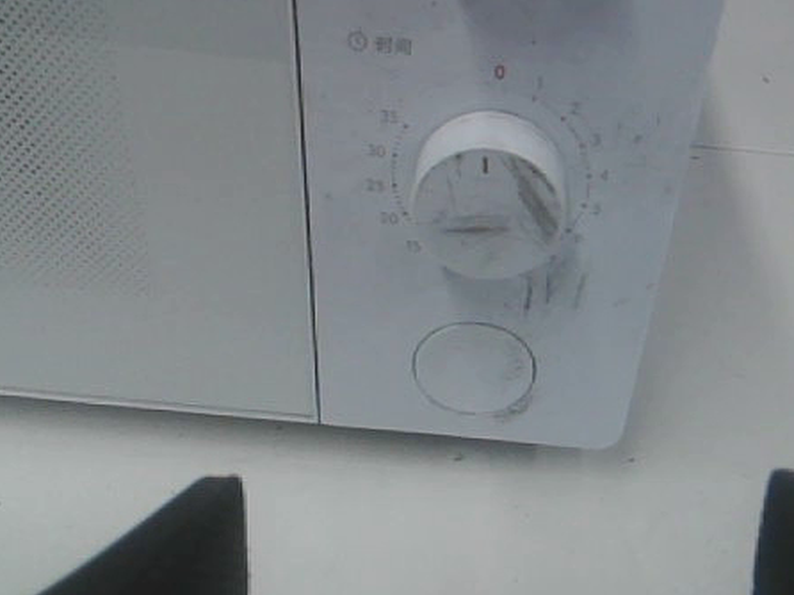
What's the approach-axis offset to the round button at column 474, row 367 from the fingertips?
Close to 13.3 cm.
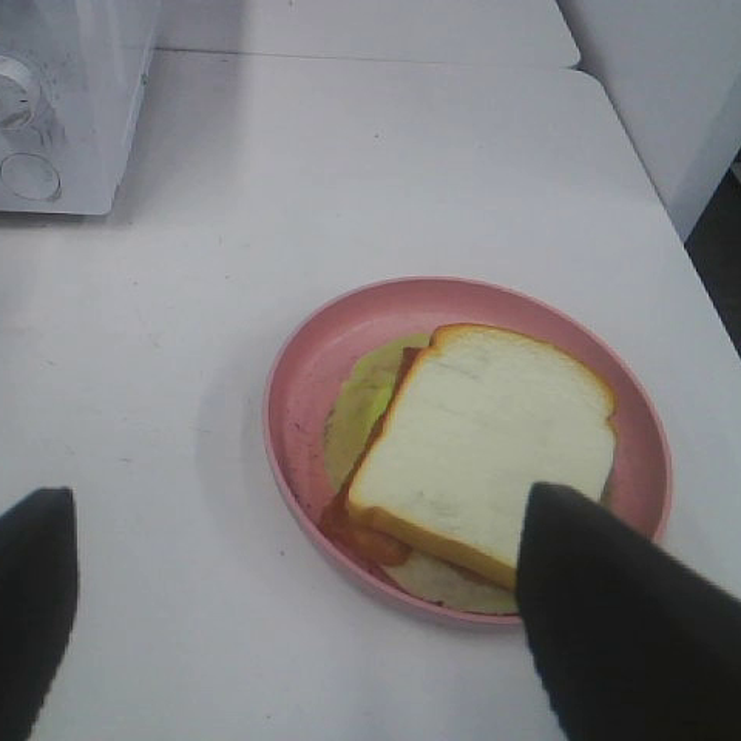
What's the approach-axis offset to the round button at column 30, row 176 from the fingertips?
Close to 39.2 cm.
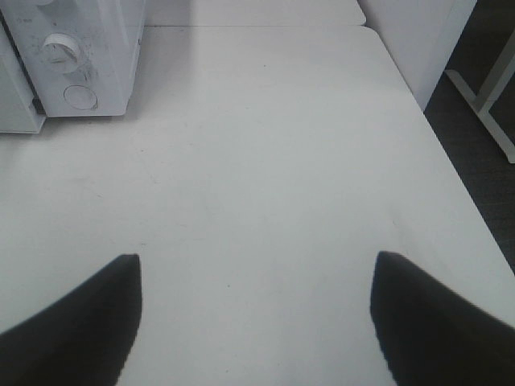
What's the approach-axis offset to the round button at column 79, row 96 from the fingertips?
Close to 37.8 cm.
